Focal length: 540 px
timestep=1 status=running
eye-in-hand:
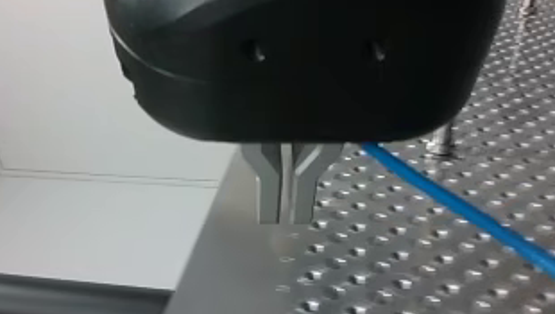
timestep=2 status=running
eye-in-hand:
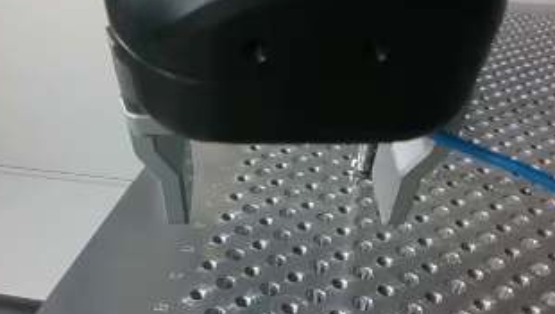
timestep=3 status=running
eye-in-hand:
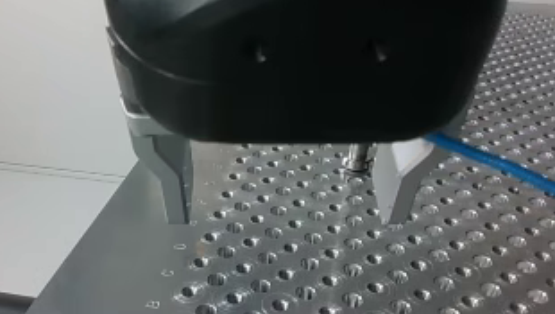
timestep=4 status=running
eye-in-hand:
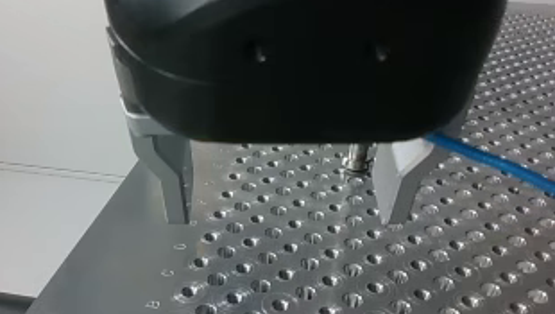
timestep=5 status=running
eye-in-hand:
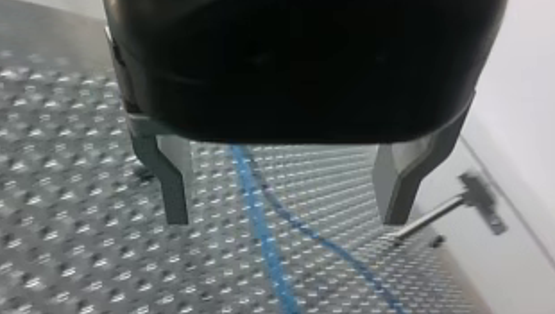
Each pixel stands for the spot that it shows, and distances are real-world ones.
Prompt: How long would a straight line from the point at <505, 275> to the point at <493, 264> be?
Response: approximately 3.1 centimeters

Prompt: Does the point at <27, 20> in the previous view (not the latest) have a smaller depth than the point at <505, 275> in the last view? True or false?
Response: false

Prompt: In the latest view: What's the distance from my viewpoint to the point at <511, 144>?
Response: approximately 134.0 centimeters

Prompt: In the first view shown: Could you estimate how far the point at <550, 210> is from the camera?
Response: approximately 29.6 centimeters

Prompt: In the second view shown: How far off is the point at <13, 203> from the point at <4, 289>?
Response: approximately 35.6 centimeters

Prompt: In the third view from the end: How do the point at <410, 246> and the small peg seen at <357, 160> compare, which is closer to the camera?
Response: the point at <410, 246>

